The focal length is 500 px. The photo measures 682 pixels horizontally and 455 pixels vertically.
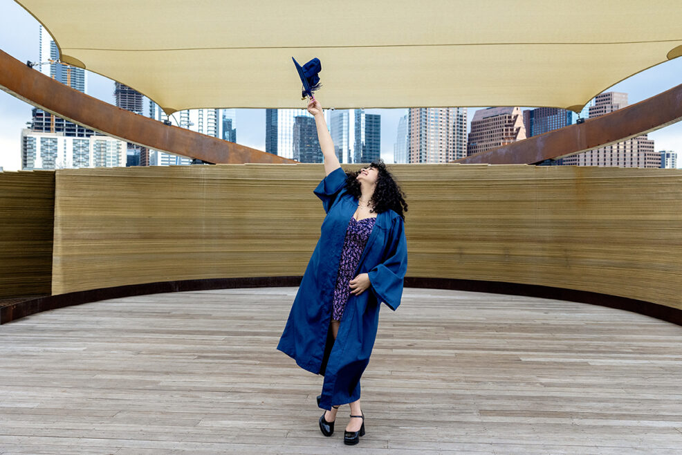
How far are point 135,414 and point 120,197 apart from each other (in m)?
3.82

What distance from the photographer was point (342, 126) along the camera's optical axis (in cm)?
751

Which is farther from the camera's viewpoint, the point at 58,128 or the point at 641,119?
the point at 58,128

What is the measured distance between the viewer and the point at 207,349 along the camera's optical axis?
3.67 meters

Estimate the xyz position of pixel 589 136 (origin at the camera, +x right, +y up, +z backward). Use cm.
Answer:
(300, 110, -603)

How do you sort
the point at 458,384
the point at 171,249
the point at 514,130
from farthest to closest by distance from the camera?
1. the point at 514,130
2. the point at 171,249
3. the point at 458,384

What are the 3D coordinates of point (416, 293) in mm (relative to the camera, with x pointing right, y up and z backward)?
(962, -847, -6402)

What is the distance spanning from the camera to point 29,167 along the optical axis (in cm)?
511

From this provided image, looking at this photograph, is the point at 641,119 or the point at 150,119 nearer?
the point at 641,119

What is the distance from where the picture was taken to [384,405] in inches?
104

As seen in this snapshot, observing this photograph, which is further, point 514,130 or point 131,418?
point 514,130

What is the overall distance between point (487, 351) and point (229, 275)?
3874 mm

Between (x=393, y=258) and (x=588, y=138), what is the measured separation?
4872 millimetres

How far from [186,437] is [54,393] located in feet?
3.37

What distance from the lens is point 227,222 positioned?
6500 mm

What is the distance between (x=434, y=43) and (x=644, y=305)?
3.42 m

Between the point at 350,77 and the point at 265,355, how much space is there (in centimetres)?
360

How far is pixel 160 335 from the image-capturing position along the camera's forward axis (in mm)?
4082

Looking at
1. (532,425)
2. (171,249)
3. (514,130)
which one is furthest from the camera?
(514,130)

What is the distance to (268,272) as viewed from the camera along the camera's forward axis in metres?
6.73

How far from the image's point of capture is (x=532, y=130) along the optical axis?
380 inches

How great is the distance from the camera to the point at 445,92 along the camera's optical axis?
622 centimetres

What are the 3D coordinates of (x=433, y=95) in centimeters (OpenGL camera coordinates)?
(116, 167, -630)
